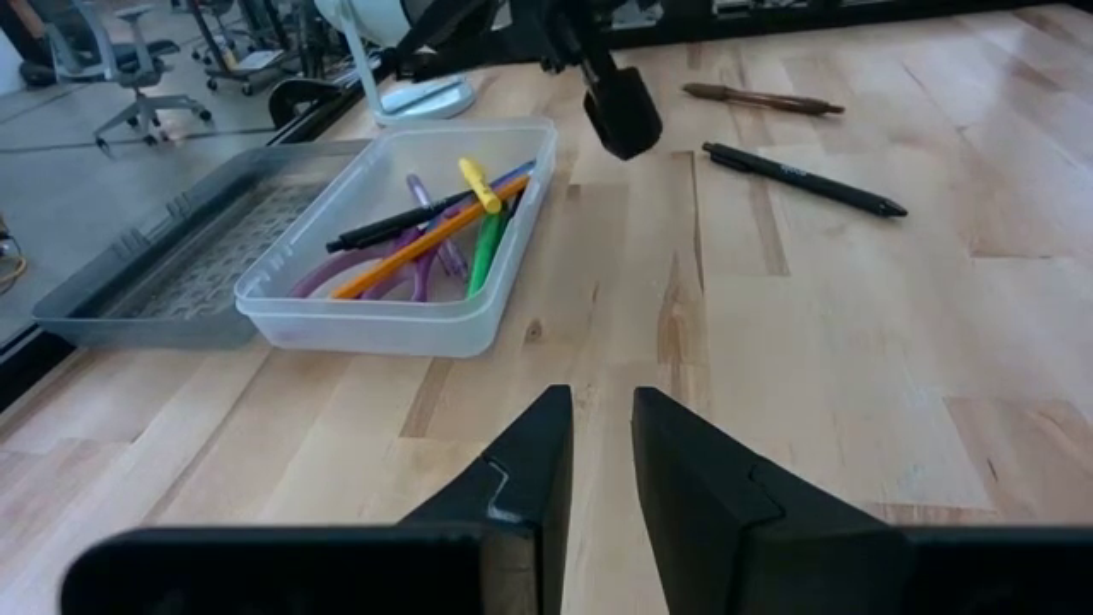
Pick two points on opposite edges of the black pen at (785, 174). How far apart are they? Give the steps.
Actual size: about 13.6 cm
Edge pixels: (704, 148), (906, 214)
Size in pixels = sqrt((906 - 704)^2 + (214 - 148)^2) = 213 px
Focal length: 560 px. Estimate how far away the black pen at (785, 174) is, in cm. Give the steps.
Depth = focal length * actual size / size in pixels = 560 * 13.6 / 213 = 35.8 cm
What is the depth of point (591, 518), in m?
0.20
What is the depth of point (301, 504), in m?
0.22
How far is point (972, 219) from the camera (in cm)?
29.9
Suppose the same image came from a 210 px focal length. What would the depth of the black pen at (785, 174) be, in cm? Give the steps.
Depth = focal length * actual size / size in pixels = 210 * 13.6 / 213 = 13.4 cm
